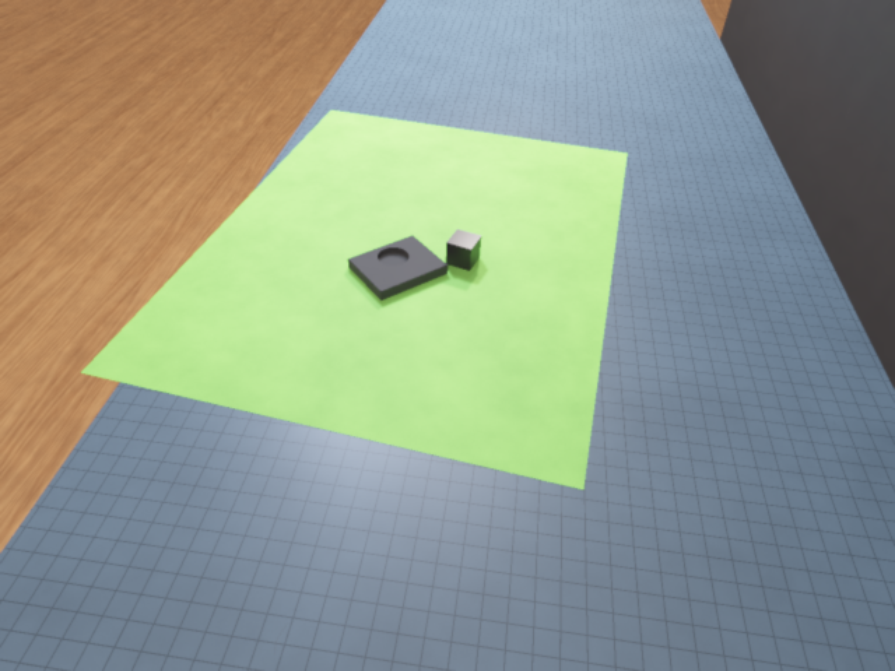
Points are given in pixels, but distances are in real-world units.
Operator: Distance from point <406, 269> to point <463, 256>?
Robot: 2.1 in.
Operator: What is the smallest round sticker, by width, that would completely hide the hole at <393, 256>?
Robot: 1.1 in.
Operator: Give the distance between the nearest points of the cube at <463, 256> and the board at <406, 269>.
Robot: 0.3 in.
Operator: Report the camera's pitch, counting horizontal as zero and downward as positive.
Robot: 42 deg.
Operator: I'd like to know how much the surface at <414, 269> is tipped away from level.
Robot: 0 deg.
